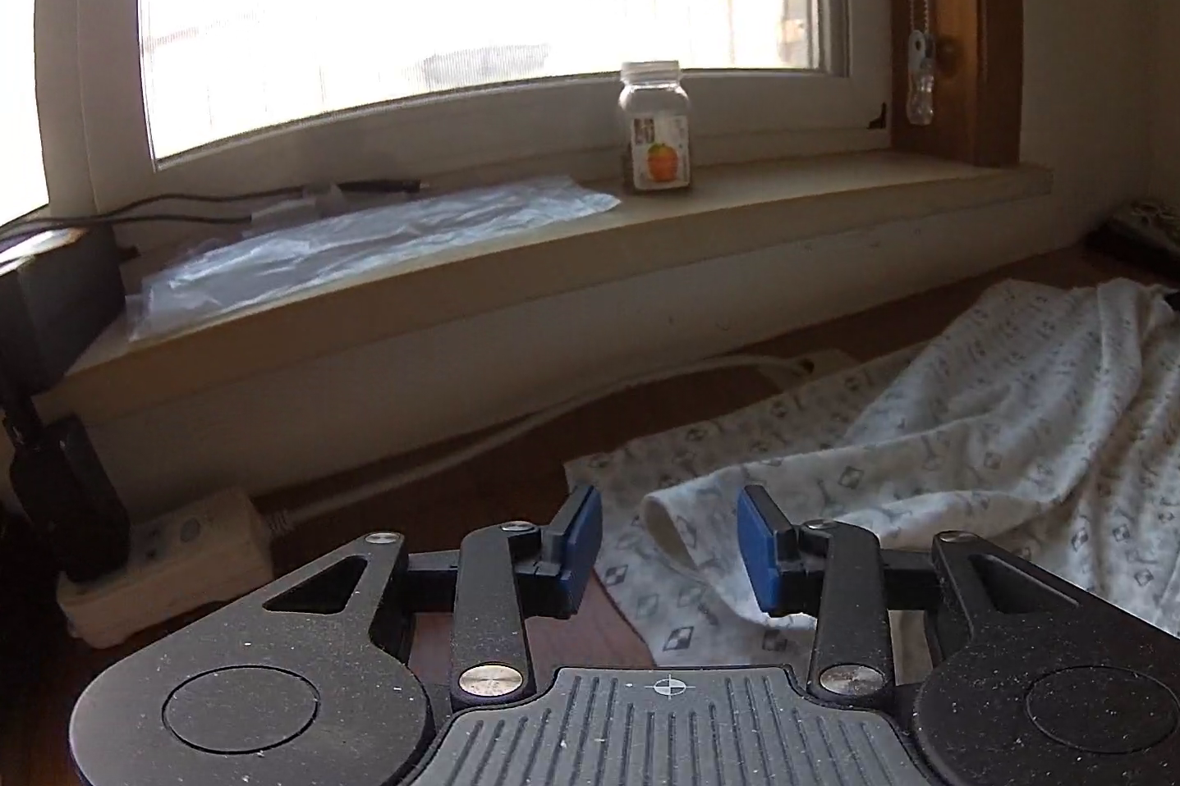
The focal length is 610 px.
Can the hand, opened 7.6 centimetres, get around the jar?
(1) Yes (2) No
=> 1
How far does the plastic sheet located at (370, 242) lie from the point of view of this shot?
(1) 54.0 centimetres (2) 102.8 centimetres (3) 28.4 centimetres (4) 195.6 centimetres
=> 3
Work out how far the power strip is from the camera's viewpoint.
(1) 2.1 centimetres (2) 9.2 centimetres (3) 4.4 centimetres (4) 19.3 centimetres
=> 4
